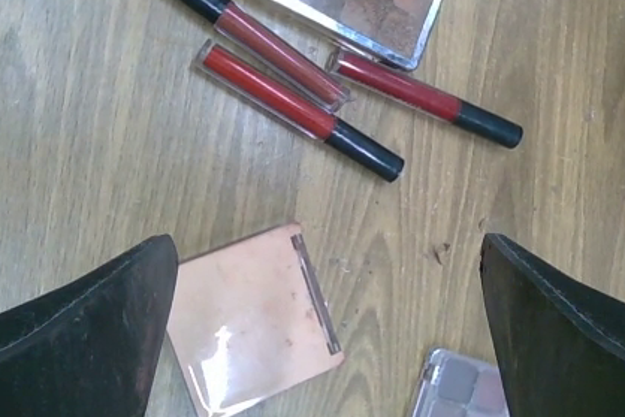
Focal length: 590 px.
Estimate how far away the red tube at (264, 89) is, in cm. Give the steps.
Real span: about 6.5 cm
Endpoints: (203, 52), (331, 131)
Span in pixels = sqrt((331 - 203)^2 + (131 - 52)^2) = 150 px
Depth = focal length * real span / span in pixels = 590 * 6.5 / 150 = 25.6 cm
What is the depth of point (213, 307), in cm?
24.1
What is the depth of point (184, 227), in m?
0.250
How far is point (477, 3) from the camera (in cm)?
30.6
